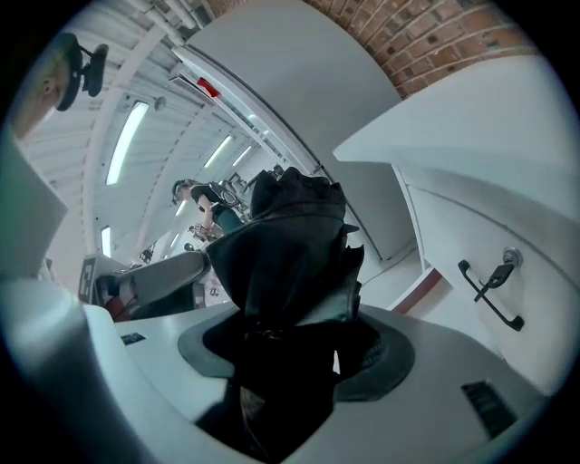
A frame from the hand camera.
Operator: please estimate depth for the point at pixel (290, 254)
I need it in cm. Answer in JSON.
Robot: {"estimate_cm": 7.9}
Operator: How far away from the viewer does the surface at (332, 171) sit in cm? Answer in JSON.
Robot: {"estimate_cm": 46.4}
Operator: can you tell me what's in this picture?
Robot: it's a round fisheye view from a gripper holding some crumpled black material, with pale cabinet-like surfaces, a brick wall, bright strip lights and people in the background.
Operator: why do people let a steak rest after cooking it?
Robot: resting helps the meat hold on to its juices when you cut it.
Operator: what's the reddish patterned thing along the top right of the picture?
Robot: it's a brick wall.
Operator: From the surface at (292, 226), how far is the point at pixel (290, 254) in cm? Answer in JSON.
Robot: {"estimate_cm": 1.7}
